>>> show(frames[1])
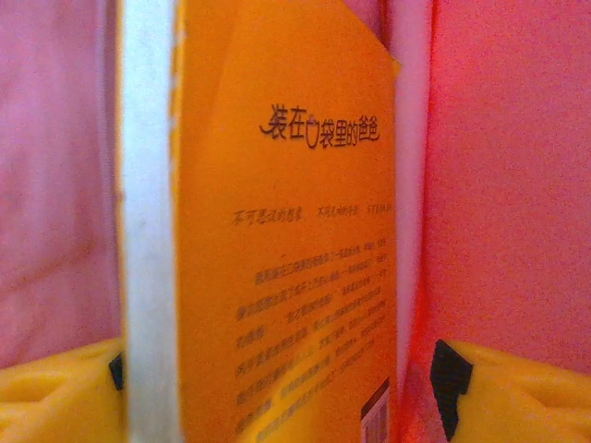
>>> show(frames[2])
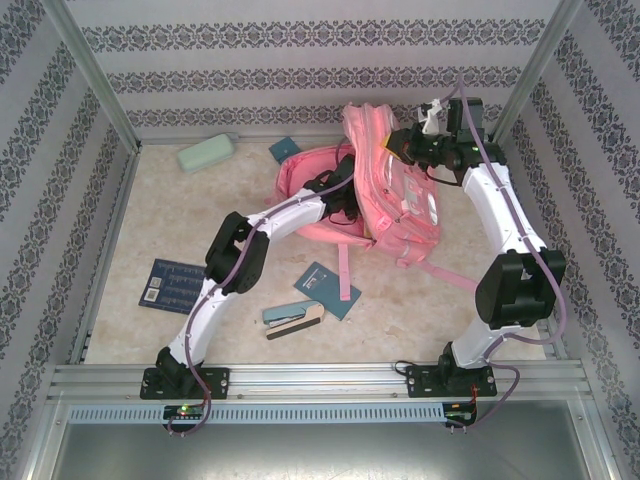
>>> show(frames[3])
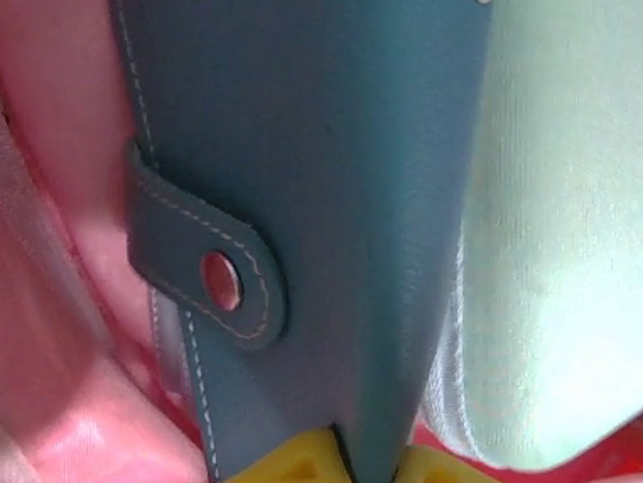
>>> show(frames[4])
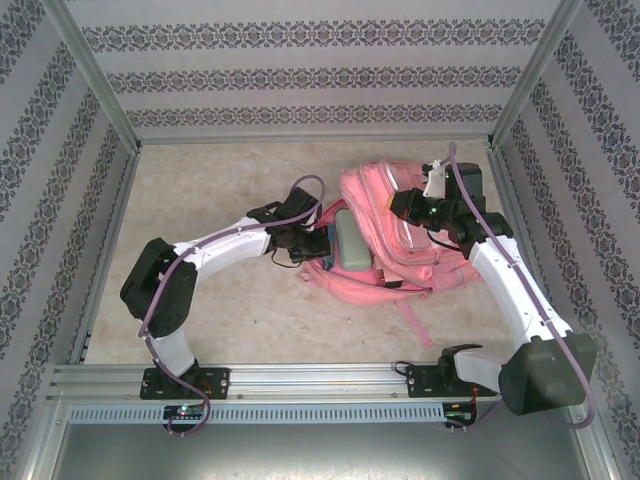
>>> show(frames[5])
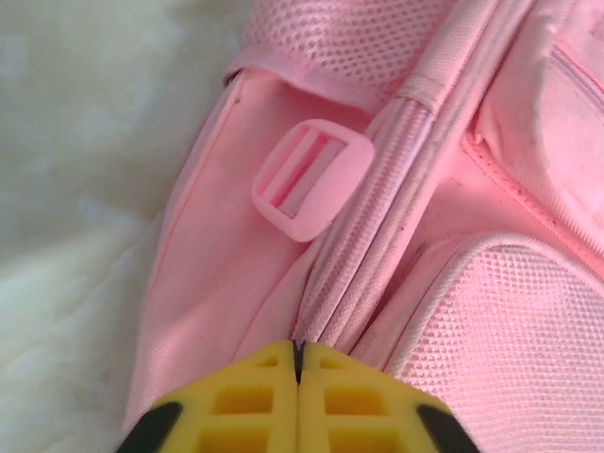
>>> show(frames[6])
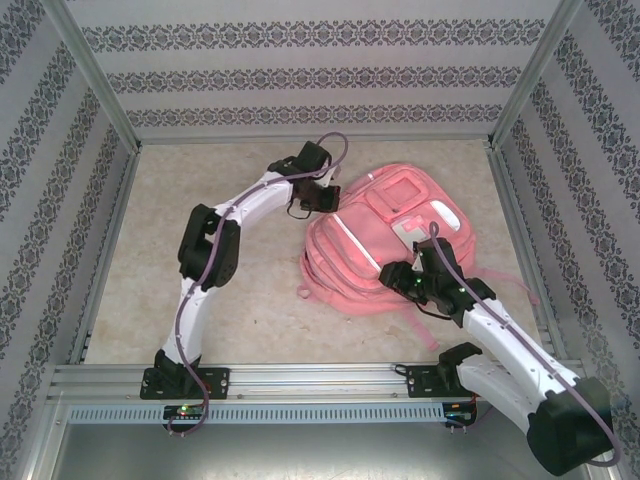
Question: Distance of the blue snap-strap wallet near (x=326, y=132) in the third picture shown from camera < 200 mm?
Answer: Yes

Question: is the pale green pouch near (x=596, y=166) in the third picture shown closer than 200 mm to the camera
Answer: Yes

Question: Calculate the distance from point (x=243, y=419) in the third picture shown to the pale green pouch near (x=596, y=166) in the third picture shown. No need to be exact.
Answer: 75 mm

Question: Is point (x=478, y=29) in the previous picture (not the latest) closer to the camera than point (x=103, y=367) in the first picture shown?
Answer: No

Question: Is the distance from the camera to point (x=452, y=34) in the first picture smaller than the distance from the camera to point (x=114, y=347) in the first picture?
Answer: No

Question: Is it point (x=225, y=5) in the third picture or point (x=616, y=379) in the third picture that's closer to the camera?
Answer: Point (x=225, y=5) in the third picture

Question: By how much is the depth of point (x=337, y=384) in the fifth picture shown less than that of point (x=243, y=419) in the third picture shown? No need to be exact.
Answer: 44 mm

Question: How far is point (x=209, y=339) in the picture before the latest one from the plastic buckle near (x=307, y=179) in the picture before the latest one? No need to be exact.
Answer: 64 mm

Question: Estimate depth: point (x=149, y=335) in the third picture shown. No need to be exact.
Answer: 144 mm

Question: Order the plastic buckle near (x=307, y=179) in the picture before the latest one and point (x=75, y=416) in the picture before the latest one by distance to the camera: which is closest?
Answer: The plastic buckle near (x=307, y=179) in the picture before the latest one

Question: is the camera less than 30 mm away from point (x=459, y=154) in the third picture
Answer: No

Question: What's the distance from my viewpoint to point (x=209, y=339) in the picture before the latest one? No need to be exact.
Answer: 124 mm

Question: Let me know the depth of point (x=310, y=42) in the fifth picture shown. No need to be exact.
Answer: 113 mm

